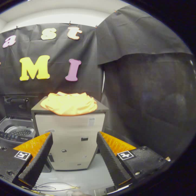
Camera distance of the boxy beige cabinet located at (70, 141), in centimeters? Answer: 43.6cm
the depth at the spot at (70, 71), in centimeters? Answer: 91.2cm
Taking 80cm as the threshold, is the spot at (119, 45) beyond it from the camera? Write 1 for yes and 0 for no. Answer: 0
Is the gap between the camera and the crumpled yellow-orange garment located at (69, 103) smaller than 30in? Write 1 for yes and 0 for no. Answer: 1
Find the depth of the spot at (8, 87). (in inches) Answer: 23.6in
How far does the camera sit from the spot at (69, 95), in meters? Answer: 0.582m
